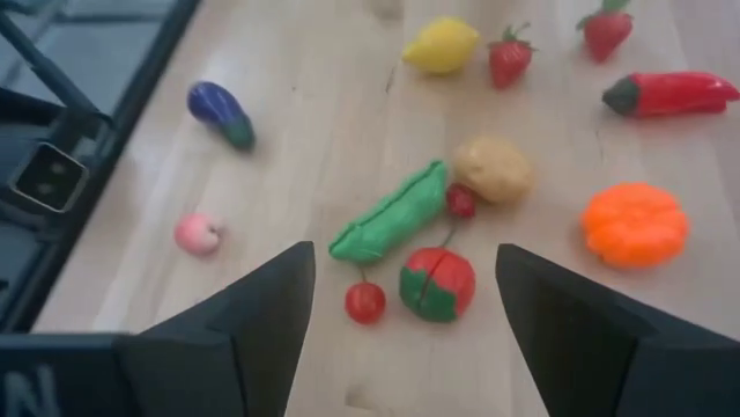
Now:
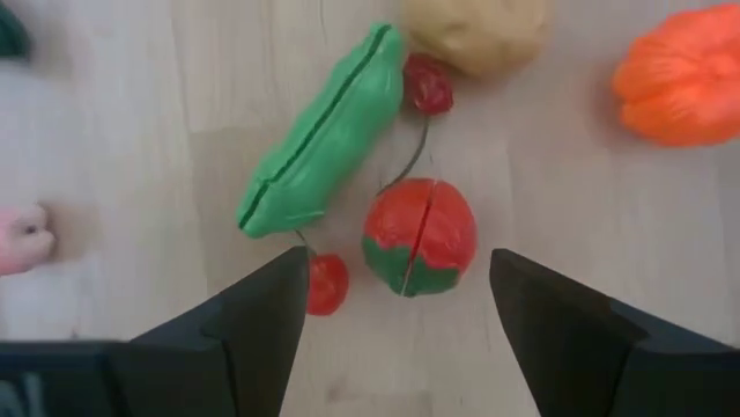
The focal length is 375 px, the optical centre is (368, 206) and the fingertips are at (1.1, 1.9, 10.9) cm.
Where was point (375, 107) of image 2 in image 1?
[424, 201]
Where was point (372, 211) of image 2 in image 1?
[411, 256]
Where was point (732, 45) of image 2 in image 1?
[643, 203]
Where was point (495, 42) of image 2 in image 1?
[497, 179]
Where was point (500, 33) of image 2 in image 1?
[503, 175]
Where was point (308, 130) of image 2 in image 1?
[385, 205]
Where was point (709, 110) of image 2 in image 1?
[631, 238]
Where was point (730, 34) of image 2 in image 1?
[641, 197]
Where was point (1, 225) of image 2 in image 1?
[204, 223]
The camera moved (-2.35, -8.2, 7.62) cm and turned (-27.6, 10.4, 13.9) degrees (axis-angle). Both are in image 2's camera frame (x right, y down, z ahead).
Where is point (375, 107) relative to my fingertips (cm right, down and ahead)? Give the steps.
In image 1: (424, 201)
Lens distortion: small
Without the rotation = (424, 201) rotated by (27.6, -10.4, -13.9) degrees = (330, -1)
Disparity in y = -1 - 107 = -108 px
Pixels from centre = -1 - 206 = -207 px
Depth = (focal length × move down - pixels from centre × move ahead) / disparity = (375 × (-8.2) - (-207) × 7.62) / (-108) = (-3075 - (-1577.34)) / (-108) = -1497.66 / (-108) = 13.9 cm
Right of the camera = (x - centre x) × depth / focal length = (375 - 368) × 13.9 / 375 = 0.3 cm
Down from the camera = (y - centre y) × depth / focal length = (107 - 206) × 13.9 / 375 = -3.7 cm
Offset = (right, down, depth) - fingertips = (0.3, -3.7, 13.9) - (1.1, 1.9, 10.9) = (-0.8, -5.6, 3.0) cm
Would the fingertips close on that exact spot? no
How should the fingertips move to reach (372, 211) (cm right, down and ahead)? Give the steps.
In image 1: (411, 256)
Lens distortion: small
Without the rotation = (411, 256) rotated by (27.6, -10.4, -13.9) degrees = (331, 67)
Disparity in y = 67 - 211 = -144 px
Pixels from centre = 67 - 206 = -139 px
Depth = (focal length × move down - pixels from centre × move ahead) / disparity = (375 × (-8.2) - (-139) × 7.62) / (-144) = (-3075 - (-1059.18)) / (-144) = -2015.82 / (-144) = 14.0 cm
Right of the camera = (x - centre x) × depth / focal length = (372 - 368) × 14.0 / 375 = 0.1 cm
Down from the camera = (y - centre y) × depth / focal length = (211 - 206) × 14.0 / 375 = 0.2 cm
Offset = (right, down, depth) - fingertips = (0.1, 0.2, 14.0) - (1.1, 1.9, 10.9) = (-1.0, -1.7, 3.1) cm
Would the fingertips close on that exact spot? no
